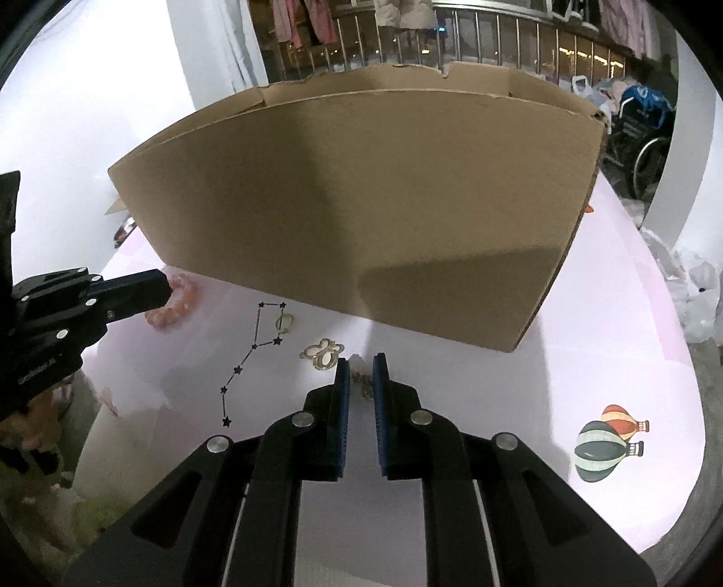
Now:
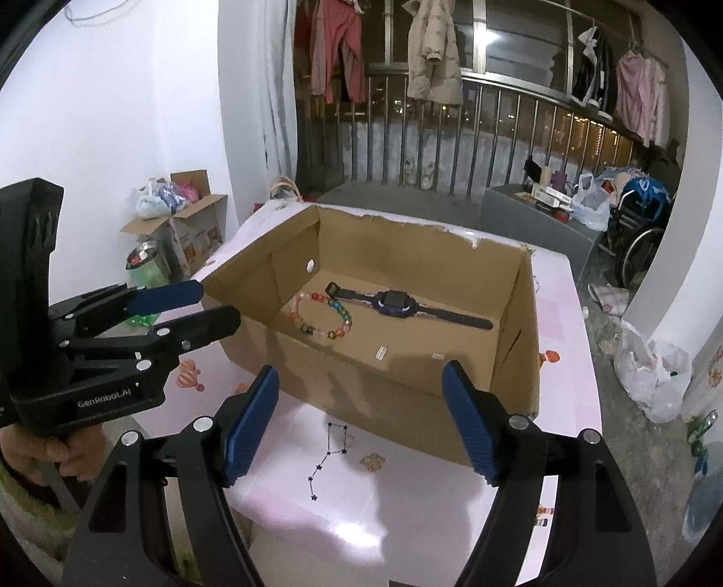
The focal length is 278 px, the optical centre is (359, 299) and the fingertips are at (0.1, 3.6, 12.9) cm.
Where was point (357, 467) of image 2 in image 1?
[295, 363]
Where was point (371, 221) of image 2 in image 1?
[319, 81]
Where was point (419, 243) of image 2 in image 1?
[378, 85]
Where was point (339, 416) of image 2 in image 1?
[276, 291]
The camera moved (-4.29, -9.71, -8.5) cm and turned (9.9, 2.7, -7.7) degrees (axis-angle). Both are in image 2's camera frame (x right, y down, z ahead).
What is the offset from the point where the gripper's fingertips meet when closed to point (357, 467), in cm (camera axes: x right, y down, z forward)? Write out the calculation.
Same point in image 1: (295, 363)
Lens distortion: large, but it has little effect on this depth
With the camera's turn undone = (295, 363) rotated by (-9.9, -2.7, 7.7) degrees = (265, 406)
Disparity in x = 265 − 357 = -92 px
Pixels from centre = 265 − 359 = -94 px
Depth = (focal length × move right − pixels from centre × move ahead) ÷ disparity = (278 × (-4.29) − (-94) × (-8.5)) ÷ (-92) = (-1192.62 − 799) ÷ (-92) = -1991.62 ÷ (-92) = 21.6 cm
Right of the camera ≈ -0.2 cm
Down from the camera ≈ 15.0 cm
From the fingertips = (right, down, depth) − fingertips = (-0.2, 15.0, 21.6) − (0.1, 3.6, 12.9) = (-0.3, 11.4, 8.7) cm
Between the fingers? no
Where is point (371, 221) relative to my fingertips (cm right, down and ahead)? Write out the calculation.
Same point in image 1: (319, 81)
Lens distortion: too large to triangulate
Depth ≈ 34.6 cm
Right of the camera ≈ 1.5 cm
Down from the camera ≈ -10.0 cm
From the fingertips = (right, down, depth) − fingertips = (1.5, -10.0, 34.6) − (0.1, 3.6, 12.9) = (1.4, -13.6, 21.7) cm
Between the fingers? no
